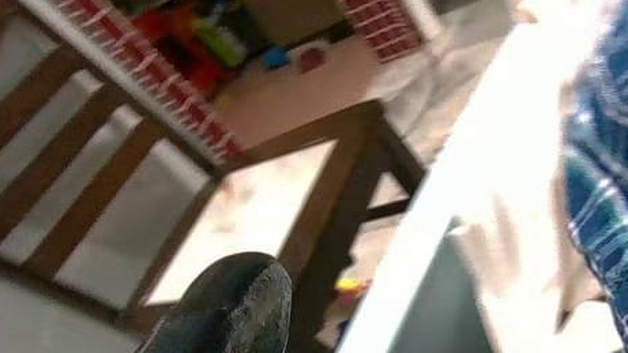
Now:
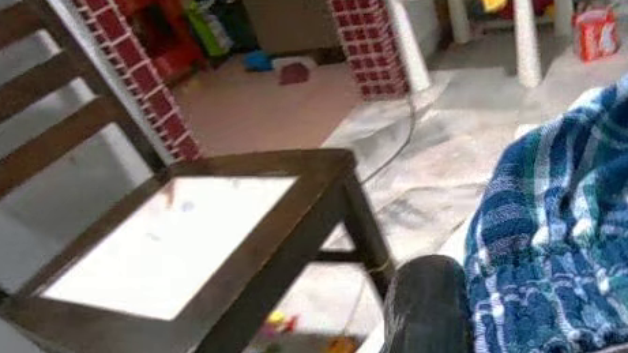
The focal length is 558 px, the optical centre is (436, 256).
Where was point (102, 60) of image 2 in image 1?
[137, 85]
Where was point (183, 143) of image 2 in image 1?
[227, 144]
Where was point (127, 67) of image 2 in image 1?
[160, 85]
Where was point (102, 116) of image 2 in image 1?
[150, 136]
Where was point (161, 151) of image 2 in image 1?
[209, 156]
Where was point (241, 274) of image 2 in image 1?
[308, 236]
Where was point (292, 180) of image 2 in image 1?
[332, 142]
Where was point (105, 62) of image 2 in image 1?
[139, 86]
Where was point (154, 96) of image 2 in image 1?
[191, 106]
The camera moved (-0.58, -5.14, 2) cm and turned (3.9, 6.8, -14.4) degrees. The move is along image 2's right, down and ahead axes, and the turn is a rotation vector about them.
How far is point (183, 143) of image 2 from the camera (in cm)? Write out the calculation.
Match in image 1: (227, 144)
Lens distortion: small
Without the rotation = (227, 144) rotated by (-3.9, -6.8, 14.4) degrees = (184, 120)
Parallax in y = 120 − 143 = -23 px
Pixels from centre = 120 − 256 = -136 px
Depth = (focal length × move down − pixels from centre × move ahead) ÷ parallax = (558 × (-5.14) − (-136) × 2) ÷ (-23) = (-2868.12 − (-272)) ÷ (-23) = -2596.12 ÷ (-23) = 112.9 cm
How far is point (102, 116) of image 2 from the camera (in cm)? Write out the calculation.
Match in image 1: (150, 136)
Lens distortion: small
Without the rotation = (150, 136) rotated by (-3.9, -6.8, 14.4) degrees = (104, 89)
Parallax in y = 89 − 116 = -27 px
Pixels from centre = 89 − 256 = -167 px
Depth = (focal length × move down − pixels from centre × move ahead) ÷ parallax = (558 × (-5.14) − (-167) × 2) ÷ (-27) = (-2868.12 − (-334)) ÷ (-27) = -2534.12 ÷ (-27) = 93.9 cm
